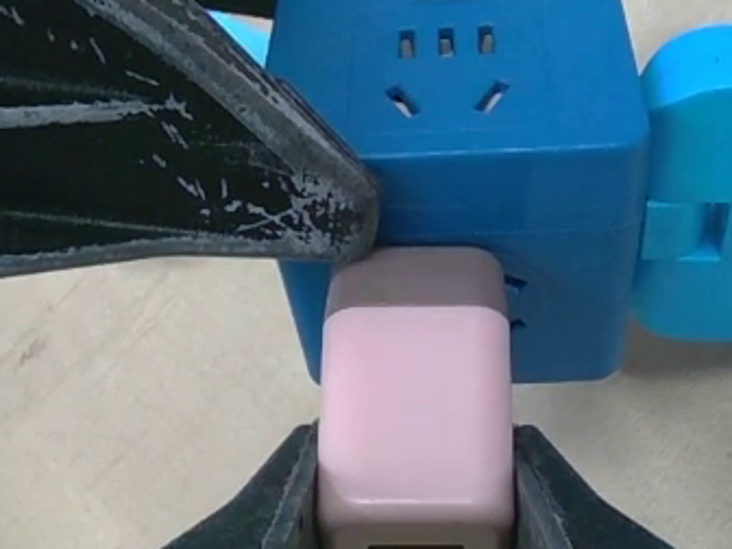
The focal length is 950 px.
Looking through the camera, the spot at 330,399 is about 5 inches away.
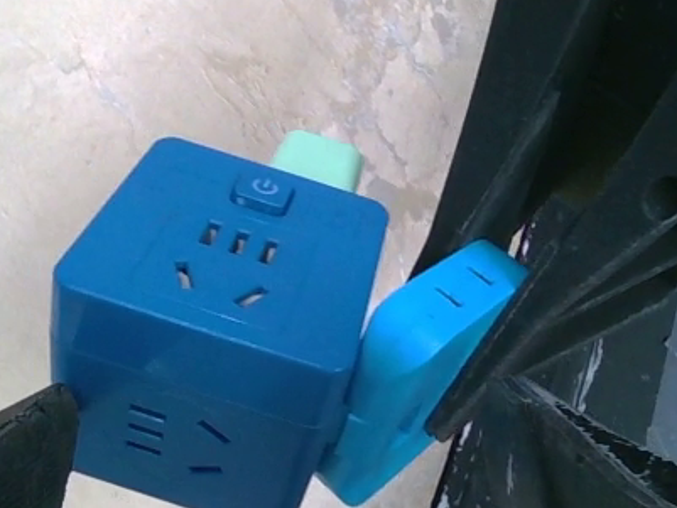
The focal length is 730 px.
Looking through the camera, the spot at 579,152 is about 7 inches away.
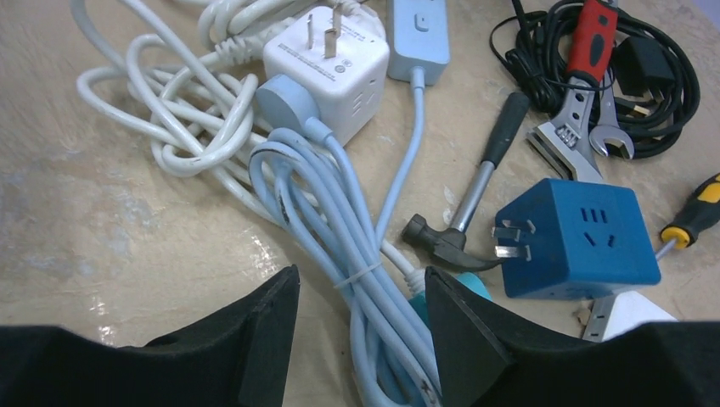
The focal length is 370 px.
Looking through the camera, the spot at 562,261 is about 7 inches away.
